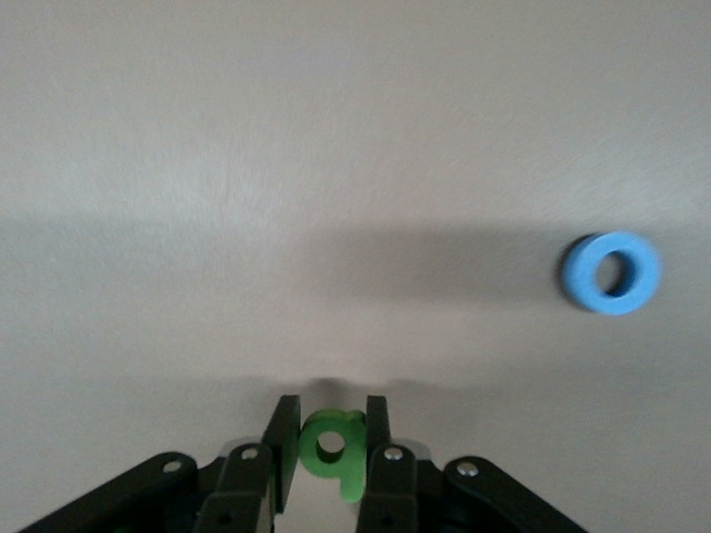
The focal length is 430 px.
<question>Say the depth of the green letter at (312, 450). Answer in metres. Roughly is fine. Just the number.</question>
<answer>0.16</answer>
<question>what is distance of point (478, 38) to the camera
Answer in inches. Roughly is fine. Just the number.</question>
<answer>7</answer>
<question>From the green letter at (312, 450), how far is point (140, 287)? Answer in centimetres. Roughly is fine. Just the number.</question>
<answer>10</answer>
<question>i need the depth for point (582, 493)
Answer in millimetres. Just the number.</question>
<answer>183</answer>
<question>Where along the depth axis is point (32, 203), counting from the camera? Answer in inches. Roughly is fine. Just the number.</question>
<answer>7</answer>
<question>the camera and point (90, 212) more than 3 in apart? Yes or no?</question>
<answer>Yes.</answer>
